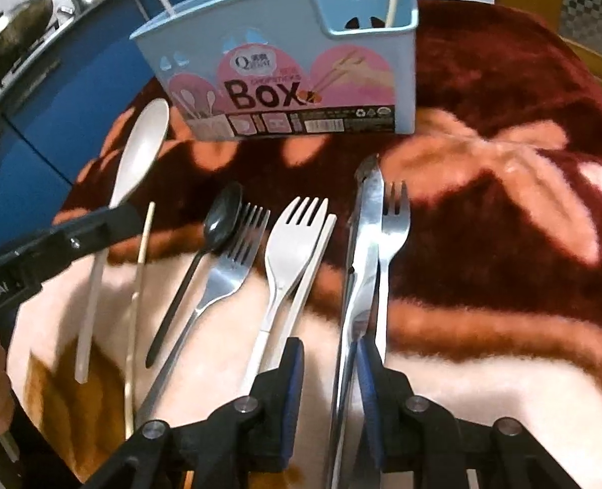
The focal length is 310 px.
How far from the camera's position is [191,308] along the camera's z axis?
0.538 feet

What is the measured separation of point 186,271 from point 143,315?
0.135 feet

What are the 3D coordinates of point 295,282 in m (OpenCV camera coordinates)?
(-0.003, 0.018, 0.147)

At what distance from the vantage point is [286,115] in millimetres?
199

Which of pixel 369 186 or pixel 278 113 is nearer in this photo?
pixel 369 186

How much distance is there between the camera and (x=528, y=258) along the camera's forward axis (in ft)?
0.393

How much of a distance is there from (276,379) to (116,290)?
16.4cm

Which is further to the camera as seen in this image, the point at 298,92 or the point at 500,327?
the point at 298,92

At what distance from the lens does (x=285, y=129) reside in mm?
211

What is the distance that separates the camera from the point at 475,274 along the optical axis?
0.126 m

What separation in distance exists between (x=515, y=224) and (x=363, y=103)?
0.376 feet

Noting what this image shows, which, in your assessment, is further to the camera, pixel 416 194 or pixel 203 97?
pixel 203 97

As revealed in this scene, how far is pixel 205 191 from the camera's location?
0.674ft

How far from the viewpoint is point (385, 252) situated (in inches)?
5.42

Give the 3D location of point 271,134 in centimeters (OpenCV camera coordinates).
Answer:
(-2.3, -8.2, 22.1)

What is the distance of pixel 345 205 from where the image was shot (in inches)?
6.52

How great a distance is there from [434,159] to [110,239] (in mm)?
182

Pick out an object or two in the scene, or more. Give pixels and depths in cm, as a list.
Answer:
- box (286, 55): 15.6 cm
- wooden chopstick (140, 271): 19.3 cm
- white fork (294, 236): 15.7 cm
- black spoon (222, 220): 17.4 cm
- steel fork (394, 225): 14.1 cm
